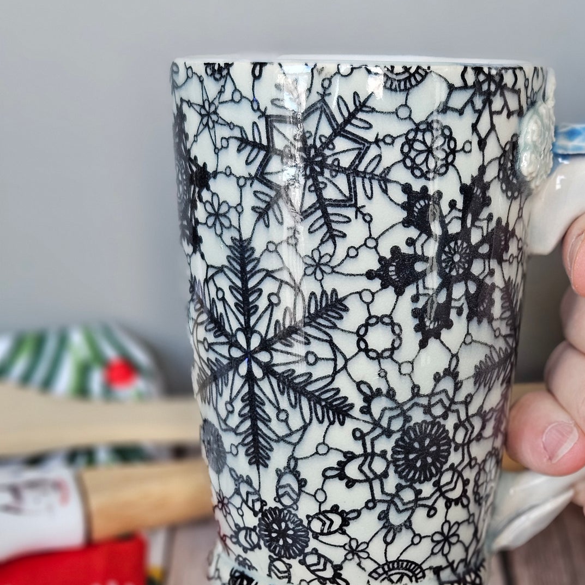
Operator: How far does the mug rim at pixel column 350, row 59 extend at its longest? Reply in plain English.
Robot: Measured end to end, the mug rim at pixel column 350, row 59 is approximately 0.084 metres.
Operator: How far off is the ceramic mug at pixel column 396, row 312 from whoever took this picture? Reply in plain English.
Robot: From where the picture was taken, the ceramic mug at pixel column 396, row 312 is about 0.268 metres away.
